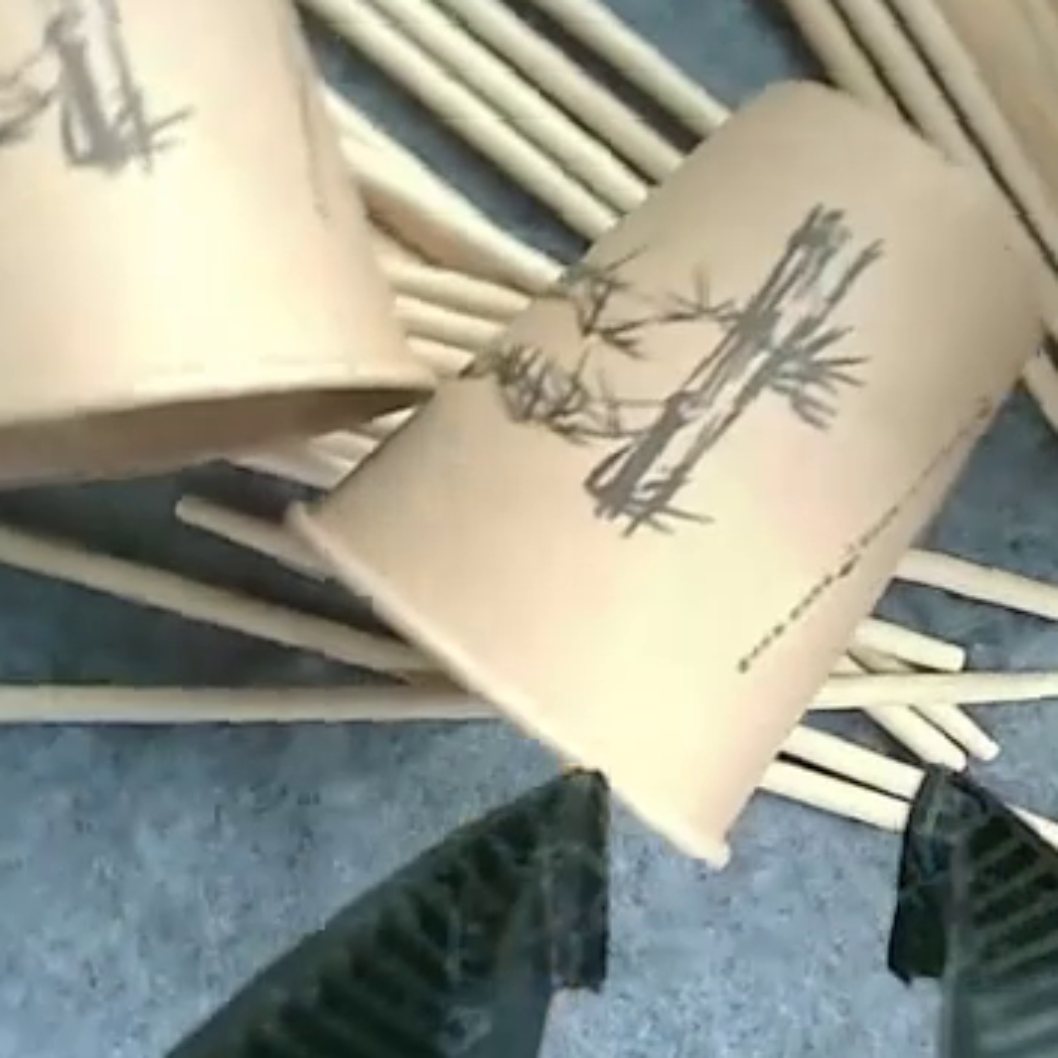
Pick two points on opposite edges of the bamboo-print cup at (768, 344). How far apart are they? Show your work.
Real span ~ 8.6 cm
Endpoints: (495, 705), (920, 145)
Span in pixels = sqrt((920 - 495)**2 + (705 - 145)**2) = 703 px
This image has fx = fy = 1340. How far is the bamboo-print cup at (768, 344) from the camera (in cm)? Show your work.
Distance from the camera = focal length * real span / span in pixels = 1340 * 8.6 / 703 = 16.4 cm
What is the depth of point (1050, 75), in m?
0.228
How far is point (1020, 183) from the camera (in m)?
0.230
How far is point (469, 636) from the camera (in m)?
0.144
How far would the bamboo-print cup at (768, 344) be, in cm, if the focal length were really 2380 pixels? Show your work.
Distance from the camera = focal length * real span / span in pixels = 2380 * 8.6 / 703 = 29.1 cm
